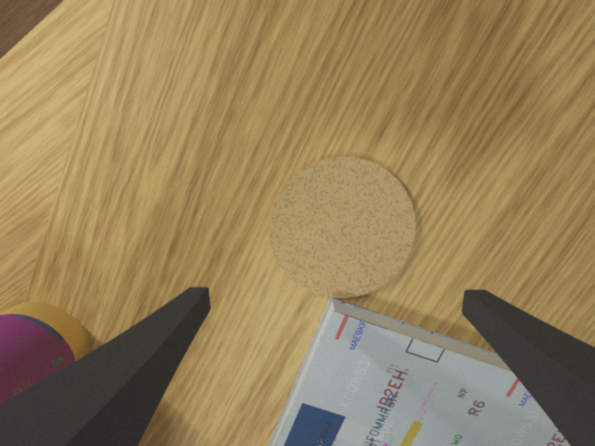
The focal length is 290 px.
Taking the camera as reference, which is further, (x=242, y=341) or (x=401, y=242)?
(x=242, y=341)

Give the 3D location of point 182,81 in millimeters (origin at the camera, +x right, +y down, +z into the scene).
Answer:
(-64, -79, 163)

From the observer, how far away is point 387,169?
171mm

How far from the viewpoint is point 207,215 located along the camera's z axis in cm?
18.0

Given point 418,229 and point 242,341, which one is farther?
point 242,341

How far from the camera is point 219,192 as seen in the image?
6.96 inches

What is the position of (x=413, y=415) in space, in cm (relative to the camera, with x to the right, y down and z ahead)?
(7.4, 12.3, 18.8)

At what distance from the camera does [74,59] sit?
0.16 m

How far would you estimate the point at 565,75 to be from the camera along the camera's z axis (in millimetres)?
157

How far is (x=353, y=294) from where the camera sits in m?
0.18

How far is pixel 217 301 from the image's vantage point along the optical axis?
19.3cm

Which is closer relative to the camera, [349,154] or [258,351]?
[349,154]

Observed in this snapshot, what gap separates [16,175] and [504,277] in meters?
0.31

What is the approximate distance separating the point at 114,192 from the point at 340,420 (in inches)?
8.00

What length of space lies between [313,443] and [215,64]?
24.4cm

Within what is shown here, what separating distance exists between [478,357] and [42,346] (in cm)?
26.5

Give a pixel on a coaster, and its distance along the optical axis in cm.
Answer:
[342, 227], 17.5 cm

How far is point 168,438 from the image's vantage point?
0.22 meters
